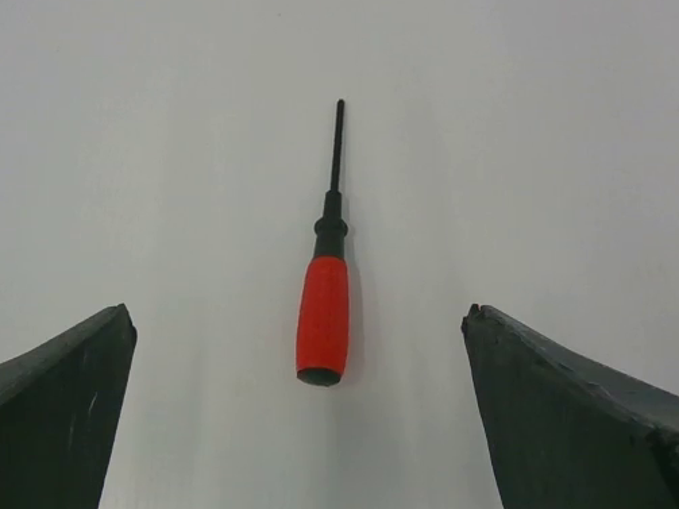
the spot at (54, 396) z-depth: 10.0 cm
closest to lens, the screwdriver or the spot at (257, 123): the screwdriver
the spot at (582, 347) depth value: 26.4 cm
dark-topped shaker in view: no
